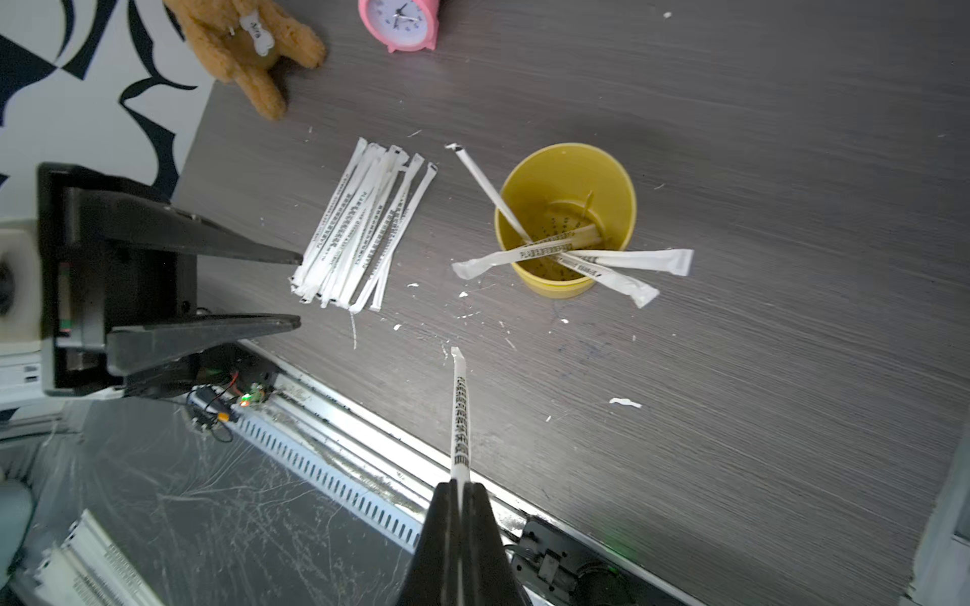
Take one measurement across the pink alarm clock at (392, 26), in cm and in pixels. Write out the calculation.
True span ≈ 10.2 cm
Edges: (366, 26), (437, 26)
Apparent span = 437 - 366 = 71 px
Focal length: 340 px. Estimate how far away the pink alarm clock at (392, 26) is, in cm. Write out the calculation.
Distance from the camera = focal length × true span / apparent span = 340 × 10.2 / 71 = 48.8 cm
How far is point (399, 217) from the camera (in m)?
0.501
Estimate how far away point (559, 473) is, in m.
0.415
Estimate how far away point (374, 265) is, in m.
0.507
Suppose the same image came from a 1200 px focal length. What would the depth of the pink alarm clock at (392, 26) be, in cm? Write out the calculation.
Distance from the camera = focal length × true span / apparent span = 1200 × 10.2 / 71 = 172.4 cm
